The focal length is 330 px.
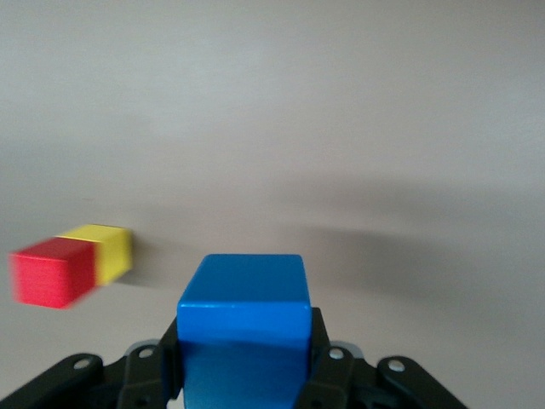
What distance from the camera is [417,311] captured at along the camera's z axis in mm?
349

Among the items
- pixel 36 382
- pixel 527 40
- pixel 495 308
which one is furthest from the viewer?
pixel 495 308

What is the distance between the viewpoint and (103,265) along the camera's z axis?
33.0 centimetres

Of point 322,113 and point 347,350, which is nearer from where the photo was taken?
point 347,350

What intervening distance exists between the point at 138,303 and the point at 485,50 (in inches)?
17.45

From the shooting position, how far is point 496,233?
0.322 meters

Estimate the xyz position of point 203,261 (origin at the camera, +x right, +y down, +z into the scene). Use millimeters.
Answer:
(-34, 27, 160)

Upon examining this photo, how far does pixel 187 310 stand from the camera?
0.121 metres

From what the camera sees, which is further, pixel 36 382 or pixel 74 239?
pixel 74 239

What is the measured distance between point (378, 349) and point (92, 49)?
0.439 metres

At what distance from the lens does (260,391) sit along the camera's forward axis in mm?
127

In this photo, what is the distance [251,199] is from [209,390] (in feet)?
0.761

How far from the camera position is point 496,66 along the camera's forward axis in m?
0.291

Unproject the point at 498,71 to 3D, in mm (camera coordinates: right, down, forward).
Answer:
(200, -120, 292)

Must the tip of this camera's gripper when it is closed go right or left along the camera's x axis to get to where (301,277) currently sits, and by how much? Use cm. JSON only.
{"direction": "right", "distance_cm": 2.2}

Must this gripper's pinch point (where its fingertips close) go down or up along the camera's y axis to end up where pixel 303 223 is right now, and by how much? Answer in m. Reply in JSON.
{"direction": "up", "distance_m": 0.041}

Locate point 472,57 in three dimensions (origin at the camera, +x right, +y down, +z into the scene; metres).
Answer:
(0.177, -0.133, 0.292)

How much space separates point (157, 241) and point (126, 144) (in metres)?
0.110

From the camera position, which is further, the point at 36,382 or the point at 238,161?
the point at 238,161

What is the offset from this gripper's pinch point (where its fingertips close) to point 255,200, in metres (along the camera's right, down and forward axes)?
(-0.010, -0.065, 0.181)

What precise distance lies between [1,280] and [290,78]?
0.425m

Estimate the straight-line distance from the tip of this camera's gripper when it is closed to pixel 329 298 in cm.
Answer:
21.1

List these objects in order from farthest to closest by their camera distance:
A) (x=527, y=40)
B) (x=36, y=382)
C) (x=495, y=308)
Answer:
(x=495, y=308)
(x=527, y=40)
(x=36, y=382)

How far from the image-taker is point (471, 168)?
0.312 metres

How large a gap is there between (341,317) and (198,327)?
0.893ft

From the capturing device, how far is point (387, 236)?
0.336 meters

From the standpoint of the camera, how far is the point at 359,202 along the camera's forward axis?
33.2 centimetres
